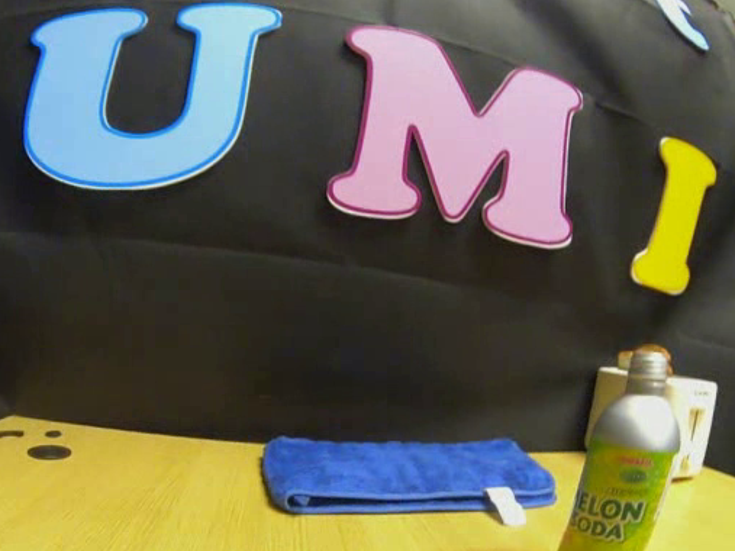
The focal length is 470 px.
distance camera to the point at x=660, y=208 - 68 centimeters
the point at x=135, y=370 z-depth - 55 centimeters
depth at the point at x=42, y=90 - 50 centimeters
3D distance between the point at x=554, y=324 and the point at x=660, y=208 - 32 centimeters
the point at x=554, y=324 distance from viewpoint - 66 centimeters
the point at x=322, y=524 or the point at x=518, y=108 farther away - the point at x=518, y=108
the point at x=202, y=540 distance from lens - 29 centimeters
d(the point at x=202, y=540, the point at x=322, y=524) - 11 centimeters
